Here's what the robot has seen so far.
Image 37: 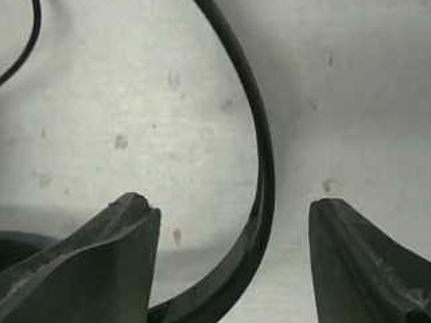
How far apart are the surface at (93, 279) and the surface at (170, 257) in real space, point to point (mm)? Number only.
137

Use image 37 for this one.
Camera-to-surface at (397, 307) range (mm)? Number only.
79

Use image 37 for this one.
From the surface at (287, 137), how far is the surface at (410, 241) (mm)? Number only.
60

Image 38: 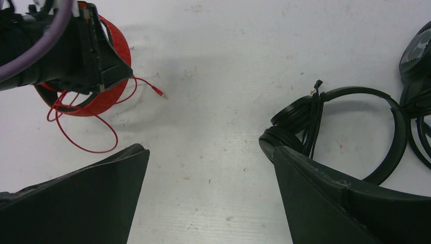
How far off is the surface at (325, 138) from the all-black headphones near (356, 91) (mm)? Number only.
89

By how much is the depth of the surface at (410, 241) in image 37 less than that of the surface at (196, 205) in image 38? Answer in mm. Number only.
156

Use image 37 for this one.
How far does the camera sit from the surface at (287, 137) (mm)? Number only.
205

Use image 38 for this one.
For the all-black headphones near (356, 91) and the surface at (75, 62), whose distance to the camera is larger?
all-black headphones near (356, 91)

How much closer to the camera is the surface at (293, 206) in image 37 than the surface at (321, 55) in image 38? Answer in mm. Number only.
148

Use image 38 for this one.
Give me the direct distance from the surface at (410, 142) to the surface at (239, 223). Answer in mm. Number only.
266

